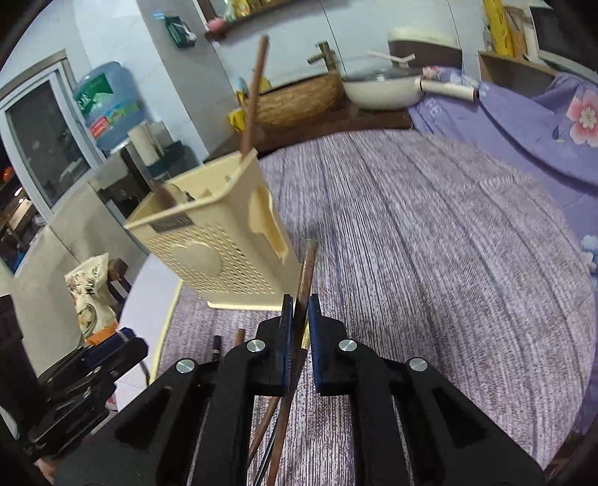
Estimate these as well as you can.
what depth is the brown chopstick seen at x=305, y=273 at
Answer: 13.8 cm
how far away is the spot at x=196, y=124 from the camera in this shot
Answer: 81.3 cm
Tell me how far into the scene the spot at x=257, y=164 sits, measured from the camera.
Answer: 17.7 cm
Does the spot at x=390, y=90 fall at a range of less than 20 cm from the camera? Answer yes or no.
Answer: No
Quick one: the spot at x=452, y=377 or the spot at x=407, y=69, which is farther out from the camera?
Answer: The spot at x=407, y=69
